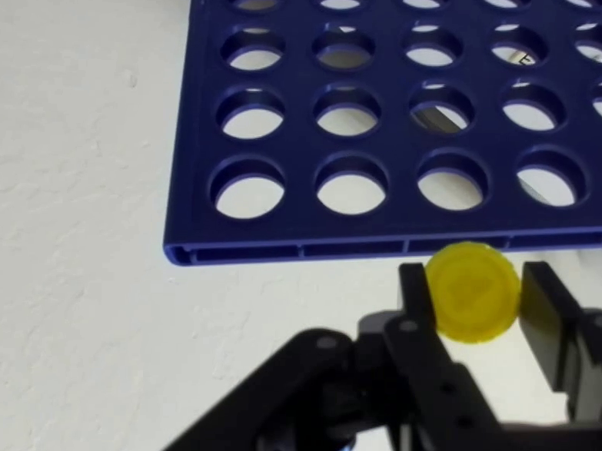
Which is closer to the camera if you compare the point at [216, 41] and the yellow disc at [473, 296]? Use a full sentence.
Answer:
Weighing the point at [216, 41] against the yellow disc at [473, 296] for camera distance, the nearer is the yellow disc at [473, 296].
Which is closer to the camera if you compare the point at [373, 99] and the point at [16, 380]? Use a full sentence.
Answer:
Weighing the point at [373, 99] against the point at [16, 380] for camera distance, the nearer is the point at [373, 99].
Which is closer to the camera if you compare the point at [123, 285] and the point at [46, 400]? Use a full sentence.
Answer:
Weighing the point at [123, 285] against the point at [46, 400] for camera distance, the nearer is the point at [46, 400].
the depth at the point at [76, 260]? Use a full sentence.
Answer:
Along the camera's viewing axis, the point at [76, 260] is 27.5cm out.
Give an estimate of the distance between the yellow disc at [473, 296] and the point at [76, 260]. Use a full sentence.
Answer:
The distance of the yellow disc at [473, 296] from the point at [76, 260] is about 19.3cm.
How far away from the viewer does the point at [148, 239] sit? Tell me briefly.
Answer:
The point at [148, 239] sits 30.4cm from the camera.
